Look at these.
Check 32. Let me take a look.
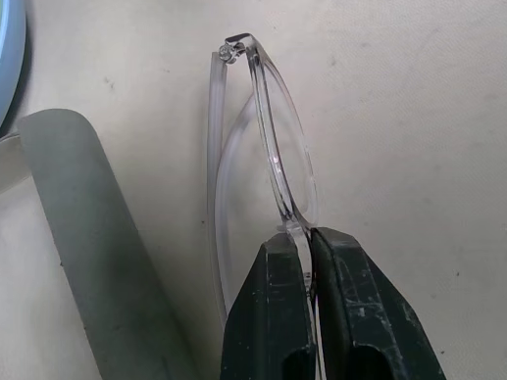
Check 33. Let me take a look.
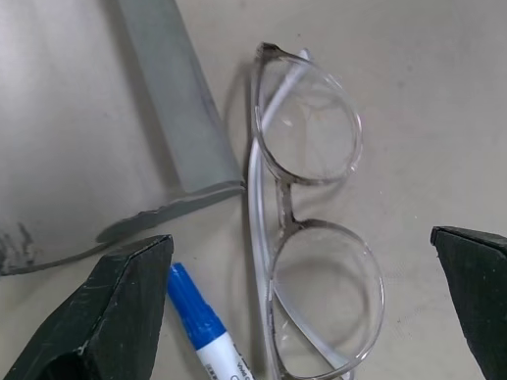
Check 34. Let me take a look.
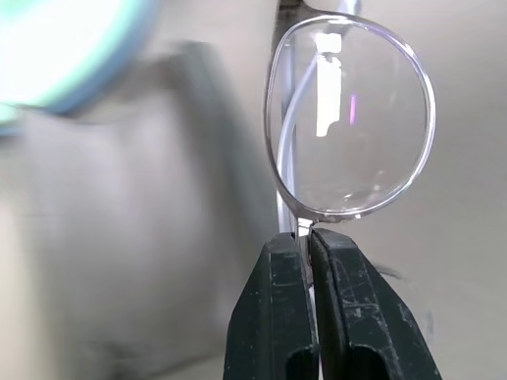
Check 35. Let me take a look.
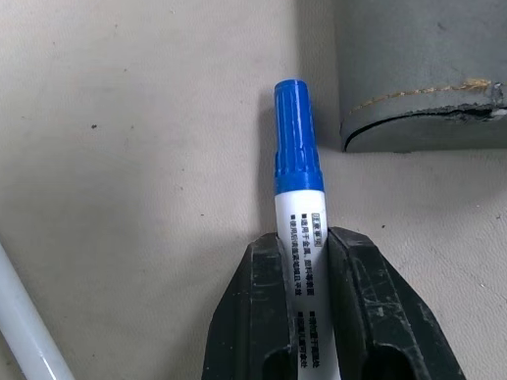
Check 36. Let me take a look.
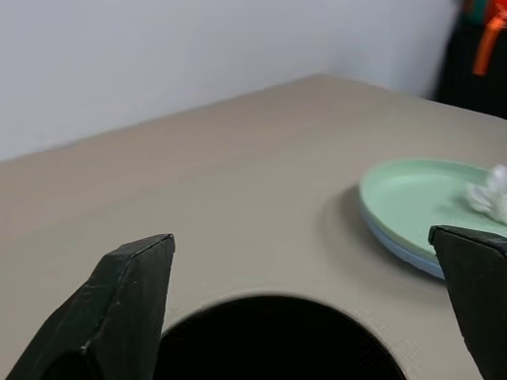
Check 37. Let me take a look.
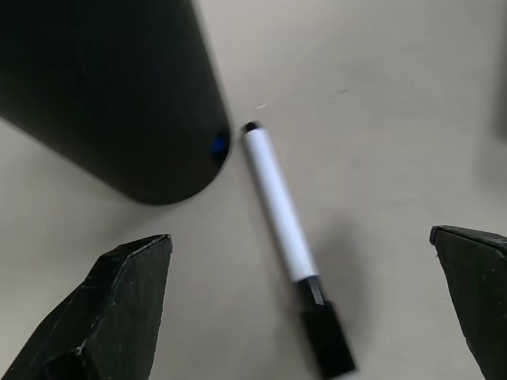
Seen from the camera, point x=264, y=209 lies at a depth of 14.9 cm.
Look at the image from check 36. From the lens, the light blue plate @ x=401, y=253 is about 31.2 cm away.
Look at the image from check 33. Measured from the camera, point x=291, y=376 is 13.3 cm away.
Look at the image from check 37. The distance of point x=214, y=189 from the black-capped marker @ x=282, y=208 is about 3.1 cm.
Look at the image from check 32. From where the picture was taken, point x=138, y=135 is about 14.2 cm away.
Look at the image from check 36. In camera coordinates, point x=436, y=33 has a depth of 100.0 cm.
